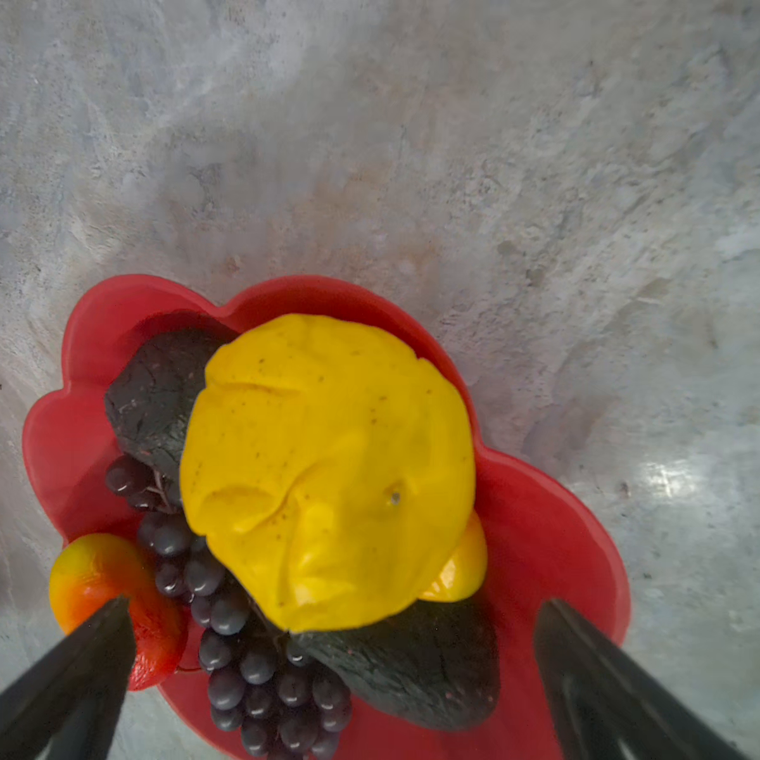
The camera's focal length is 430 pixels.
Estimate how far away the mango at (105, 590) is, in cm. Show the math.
True size ≈ 7.5 cm
Edges: (62, 553), (180, 656)
Apparent size = sqrt((180 - 62)^2 + (656 - 553)^2) = 157 px
Depth = focal length * true size / apparent size = 430 * 7.5 / 157 = 20.5 cm
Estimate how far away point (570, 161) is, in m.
0.130
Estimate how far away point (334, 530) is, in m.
0.083
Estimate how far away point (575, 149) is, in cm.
12.8
